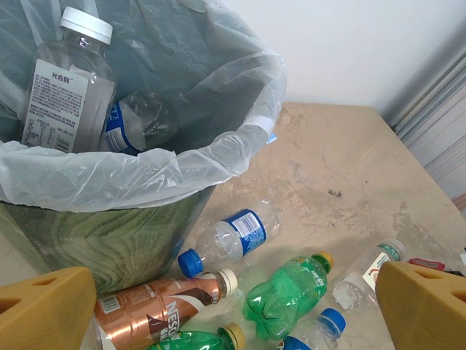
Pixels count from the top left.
With x right, y forward, z up as the camera axes, give the position of the white label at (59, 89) relative to the gripper's fingertips in cm.

[-15.1, 15.4, 10.8]

